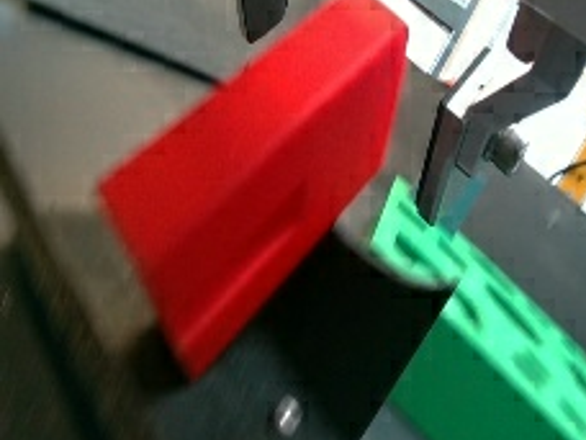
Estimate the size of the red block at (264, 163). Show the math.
Actual size ≈ 9.5 cm
Edge pixels: (145, 283), (401, 27)
Apparent size = √((401 - 145)² + (283 - 27)²) = 362 px
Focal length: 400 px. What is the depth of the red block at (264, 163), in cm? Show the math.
Depth = focal length · actual size / apparent size = 400 · 9.5 / 362 = 10.5 cm
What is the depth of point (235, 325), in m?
0.141
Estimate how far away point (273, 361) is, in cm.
16.9
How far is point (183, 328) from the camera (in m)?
0.115
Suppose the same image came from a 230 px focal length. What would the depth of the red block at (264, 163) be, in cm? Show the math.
Depth = focal length · actual size / apparent size = 230 · 9.5 / 362 = 6.0 cm
